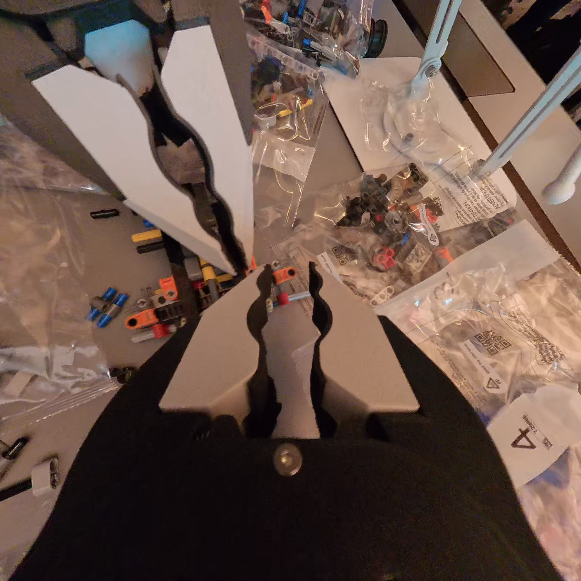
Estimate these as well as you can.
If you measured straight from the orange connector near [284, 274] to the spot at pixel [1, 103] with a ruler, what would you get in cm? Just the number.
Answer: 12.9
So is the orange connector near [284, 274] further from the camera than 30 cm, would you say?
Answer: Nope.
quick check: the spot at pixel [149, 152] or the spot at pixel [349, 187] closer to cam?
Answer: spot at pixel [149, 152]
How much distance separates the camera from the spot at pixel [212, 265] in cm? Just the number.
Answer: 15.0
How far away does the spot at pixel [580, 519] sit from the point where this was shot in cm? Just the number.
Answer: 15.5
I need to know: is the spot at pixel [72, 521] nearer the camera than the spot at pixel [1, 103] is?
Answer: Yep.
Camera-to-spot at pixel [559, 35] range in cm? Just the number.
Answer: 120.3
